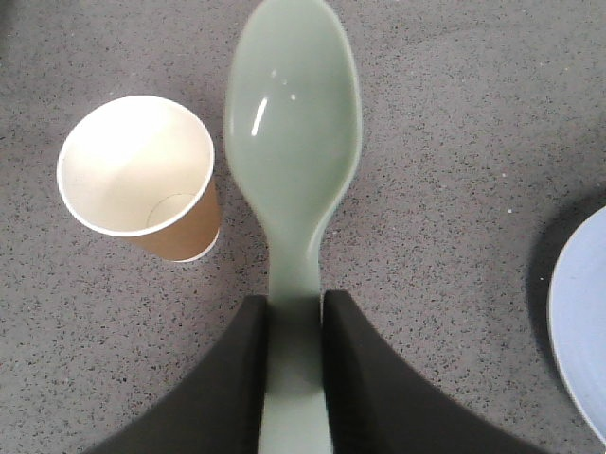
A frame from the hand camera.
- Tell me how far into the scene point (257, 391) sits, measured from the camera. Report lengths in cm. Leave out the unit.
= 8.8
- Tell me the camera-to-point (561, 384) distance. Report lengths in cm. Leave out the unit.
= 34.9
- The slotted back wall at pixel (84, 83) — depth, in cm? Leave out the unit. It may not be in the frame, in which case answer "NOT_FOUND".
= NOT_FOUND
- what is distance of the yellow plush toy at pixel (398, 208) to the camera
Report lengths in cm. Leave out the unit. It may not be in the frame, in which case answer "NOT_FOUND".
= NOT_FOUND
